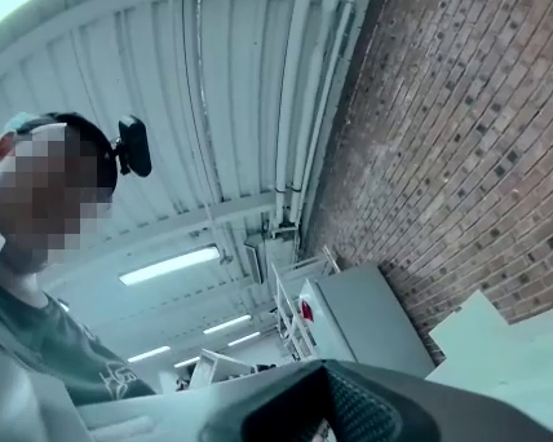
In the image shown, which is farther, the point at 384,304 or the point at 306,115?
the point at 306,115

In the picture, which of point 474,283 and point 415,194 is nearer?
point 474,283

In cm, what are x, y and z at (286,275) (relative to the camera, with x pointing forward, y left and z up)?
(188.6, -8.6, -54.2)

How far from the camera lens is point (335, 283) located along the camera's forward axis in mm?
1183

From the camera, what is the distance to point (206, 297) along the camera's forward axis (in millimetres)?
3550

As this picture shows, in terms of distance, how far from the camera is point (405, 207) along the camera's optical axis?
1.028 meters

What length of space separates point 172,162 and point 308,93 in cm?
131.6

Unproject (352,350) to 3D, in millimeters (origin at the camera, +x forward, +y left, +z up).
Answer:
(888, -412, -738)

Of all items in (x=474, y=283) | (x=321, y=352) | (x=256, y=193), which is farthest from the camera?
(x=256, y=193)

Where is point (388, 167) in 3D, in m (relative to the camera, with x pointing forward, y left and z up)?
(1.113, -0.685, 0.369)

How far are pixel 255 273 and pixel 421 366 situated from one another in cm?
285.2

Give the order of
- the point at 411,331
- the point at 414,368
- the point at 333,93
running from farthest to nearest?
the point at 333,93 → the point at 411,331 → the point at 414,368

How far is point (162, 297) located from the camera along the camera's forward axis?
3.269 meters

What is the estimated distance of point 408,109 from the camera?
34.36 inches

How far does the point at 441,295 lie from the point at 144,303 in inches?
167.79

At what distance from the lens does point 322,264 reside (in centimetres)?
202.6

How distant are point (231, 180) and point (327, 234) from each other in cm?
121.9

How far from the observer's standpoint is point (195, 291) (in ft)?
11.668

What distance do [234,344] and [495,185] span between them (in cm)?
481.1

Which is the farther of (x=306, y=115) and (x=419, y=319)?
(x=306, y=115)

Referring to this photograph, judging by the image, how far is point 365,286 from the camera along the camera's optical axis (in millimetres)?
1170

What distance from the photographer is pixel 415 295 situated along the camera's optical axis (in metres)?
1.008

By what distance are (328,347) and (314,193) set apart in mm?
1649
